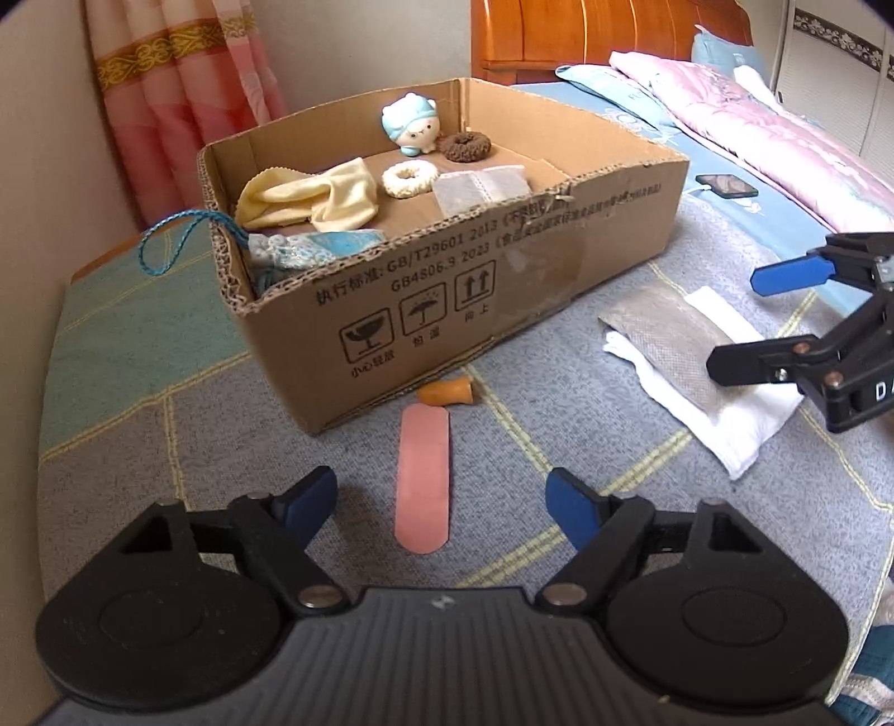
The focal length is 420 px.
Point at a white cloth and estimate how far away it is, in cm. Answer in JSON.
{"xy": [743, 424], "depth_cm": 15.2}
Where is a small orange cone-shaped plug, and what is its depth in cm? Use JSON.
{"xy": [457, 389], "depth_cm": 17.9}
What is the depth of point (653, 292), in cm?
20.4
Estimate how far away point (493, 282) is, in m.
0.171
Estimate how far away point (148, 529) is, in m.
0.072
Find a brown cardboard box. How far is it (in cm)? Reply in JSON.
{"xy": [342, 336], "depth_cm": 14.3}
